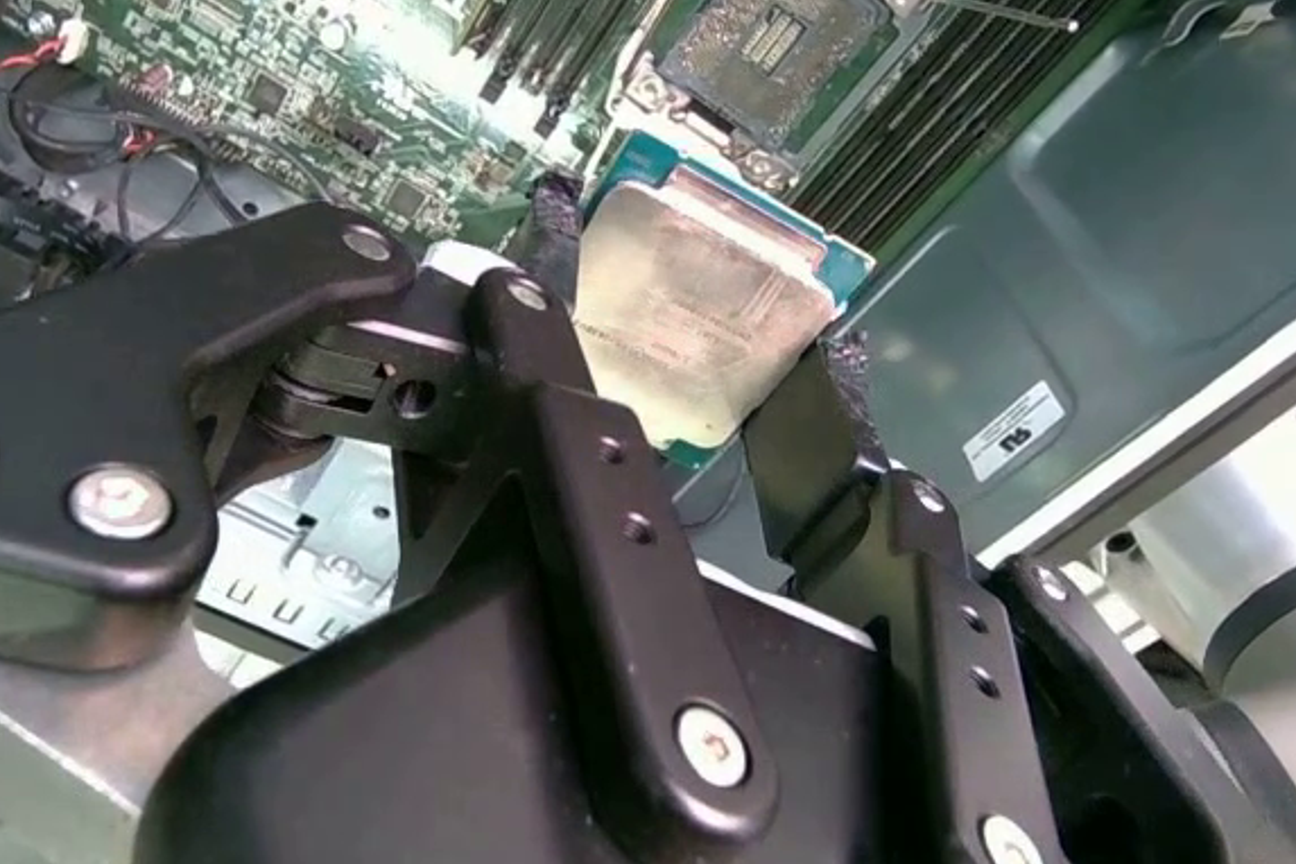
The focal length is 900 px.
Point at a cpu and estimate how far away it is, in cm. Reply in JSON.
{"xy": [695, 279], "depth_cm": 14.2}
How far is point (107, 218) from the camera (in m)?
0.322
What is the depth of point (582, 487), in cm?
8.0
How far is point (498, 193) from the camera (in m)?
0.328
